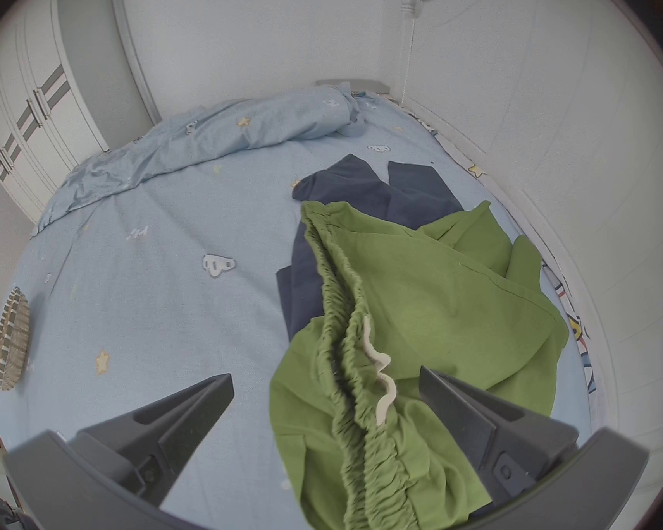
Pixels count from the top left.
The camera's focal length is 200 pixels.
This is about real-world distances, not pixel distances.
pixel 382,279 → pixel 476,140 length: 510 mm
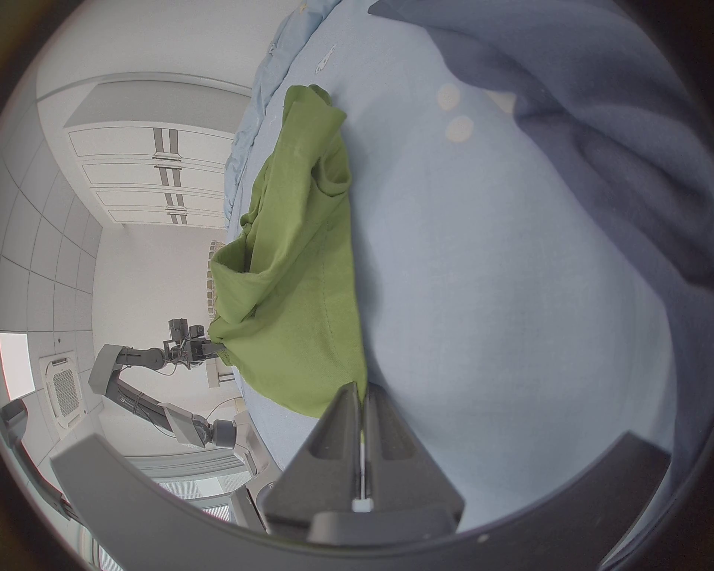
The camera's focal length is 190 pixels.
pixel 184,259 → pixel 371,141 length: 3002 mm
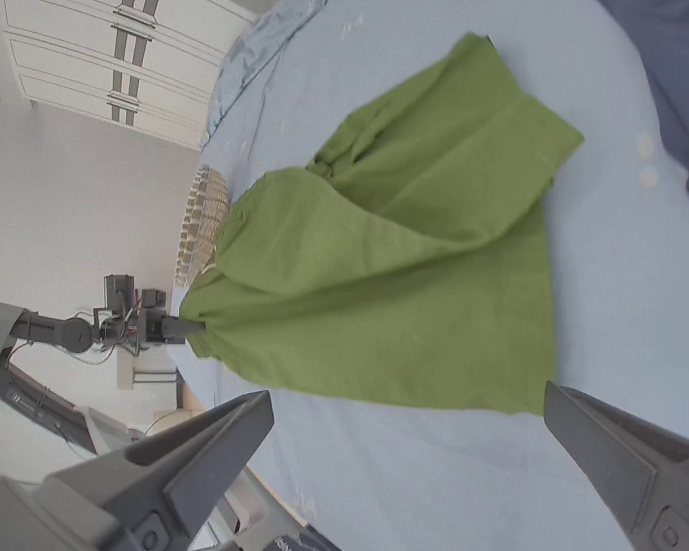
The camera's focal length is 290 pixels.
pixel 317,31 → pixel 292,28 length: 178 mm
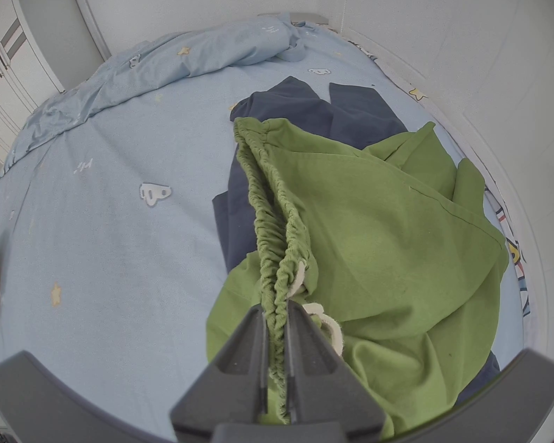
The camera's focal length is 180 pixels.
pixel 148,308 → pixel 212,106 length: 319 mm
